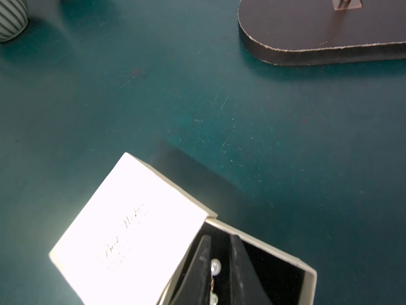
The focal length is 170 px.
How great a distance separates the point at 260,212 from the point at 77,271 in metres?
0.131

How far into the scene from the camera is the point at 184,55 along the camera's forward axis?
0.213m

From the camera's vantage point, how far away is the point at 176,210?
4.59 inches

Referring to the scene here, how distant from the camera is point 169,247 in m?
0.110

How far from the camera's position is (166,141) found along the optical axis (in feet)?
0.581

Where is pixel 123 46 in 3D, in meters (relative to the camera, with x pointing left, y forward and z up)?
(0.110, 0.243, 0.137)

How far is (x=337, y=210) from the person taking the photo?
4.93 inches

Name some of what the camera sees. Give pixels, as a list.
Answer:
- pearl earring (215, 264)

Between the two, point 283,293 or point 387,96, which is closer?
point 283,293

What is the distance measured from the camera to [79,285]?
0.373ft

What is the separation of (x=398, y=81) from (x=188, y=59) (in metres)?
0.217

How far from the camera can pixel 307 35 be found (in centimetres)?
16.3

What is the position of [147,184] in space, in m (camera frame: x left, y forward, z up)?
(0.039, 0.128, -0.021)

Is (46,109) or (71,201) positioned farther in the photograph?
(46,109)

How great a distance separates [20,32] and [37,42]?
56mm

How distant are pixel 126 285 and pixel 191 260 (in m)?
0.040

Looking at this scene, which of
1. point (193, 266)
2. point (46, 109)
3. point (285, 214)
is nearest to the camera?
point (193, 266)

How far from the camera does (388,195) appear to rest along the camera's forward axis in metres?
0.121
